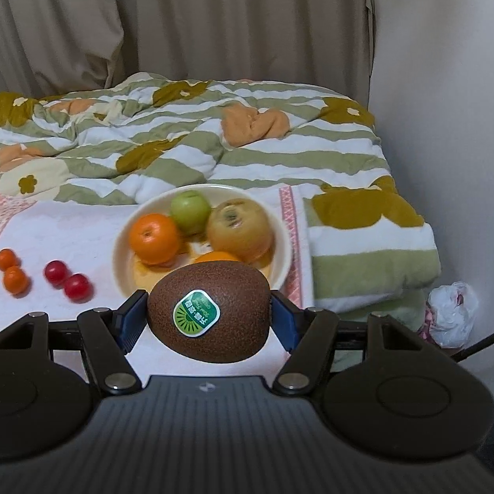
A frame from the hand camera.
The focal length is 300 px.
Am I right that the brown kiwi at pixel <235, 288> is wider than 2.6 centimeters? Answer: Yes.
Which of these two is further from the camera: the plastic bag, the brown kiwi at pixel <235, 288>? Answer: The plastic bag.
